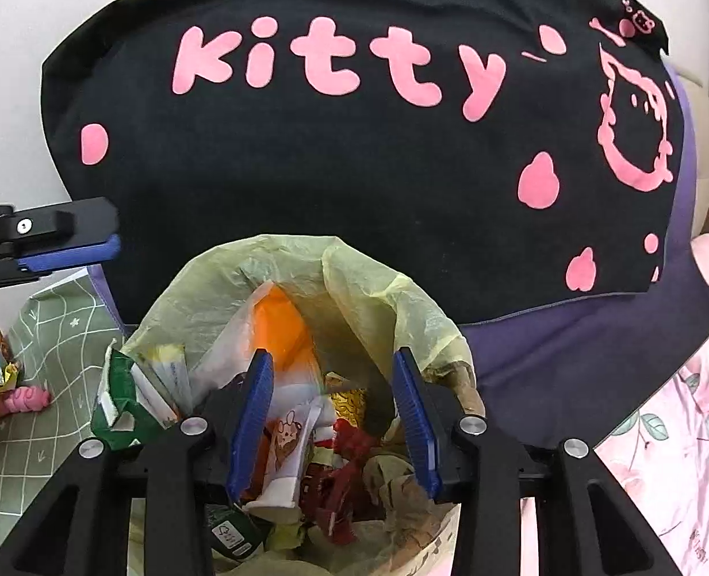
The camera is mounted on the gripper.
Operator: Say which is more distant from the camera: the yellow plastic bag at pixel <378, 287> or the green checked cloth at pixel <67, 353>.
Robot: the green checked cloth
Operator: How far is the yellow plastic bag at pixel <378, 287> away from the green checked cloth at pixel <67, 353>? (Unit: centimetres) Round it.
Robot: 33 cm
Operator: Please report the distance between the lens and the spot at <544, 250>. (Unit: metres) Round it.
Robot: 0.38 m
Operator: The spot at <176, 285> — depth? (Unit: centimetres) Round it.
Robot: 22 cm
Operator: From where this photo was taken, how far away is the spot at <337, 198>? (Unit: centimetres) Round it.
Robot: 25 cm
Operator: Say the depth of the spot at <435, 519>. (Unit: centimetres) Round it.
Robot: 10 cm
